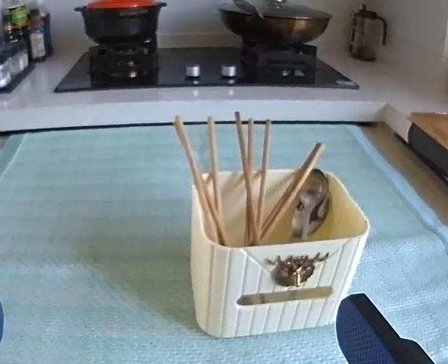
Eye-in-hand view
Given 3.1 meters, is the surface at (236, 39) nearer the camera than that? Yes.
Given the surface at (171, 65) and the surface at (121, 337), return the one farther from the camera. The surface at (171, 65).
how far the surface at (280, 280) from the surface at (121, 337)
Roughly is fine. 0.18 meters.
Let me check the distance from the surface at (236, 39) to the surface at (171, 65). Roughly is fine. 0.36 meters.
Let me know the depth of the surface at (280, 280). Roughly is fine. 0.35 meters.
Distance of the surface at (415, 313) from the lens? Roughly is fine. 0.43 meters.
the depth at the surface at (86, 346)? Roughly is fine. 0.37 meters.
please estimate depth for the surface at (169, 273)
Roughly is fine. 0.47 meters.
